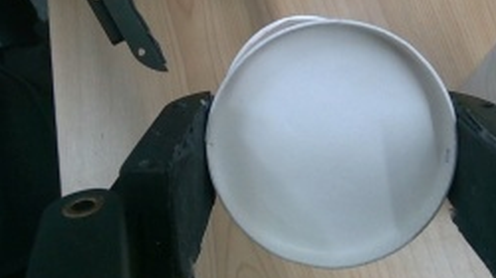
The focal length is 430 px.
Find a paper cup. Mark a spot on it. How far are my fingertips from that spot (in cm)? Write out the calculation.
Where the fingertips would meet: pixel (323, 124), depth ≈ 11.2 cm
Paper cup: pixel (332, 138), depth ≈ 9.2 cm
Ahead = object depth - fingertip depth = 9.2 - 11.2 = -2.0 cm
Right of the fingertips ≈ 0.0 cm
Down from the fingertips ≈ 0.2 cm
Distance = sqrt(ahead^2 + right^2 + down^2) = sqrt((-2.0)^2 + 0.0^2 + 0.2^2) = 2.0 cm
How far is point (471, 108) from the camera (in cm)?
9.2
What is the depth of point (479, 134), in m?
0.084
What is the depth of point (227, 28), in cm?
29.9
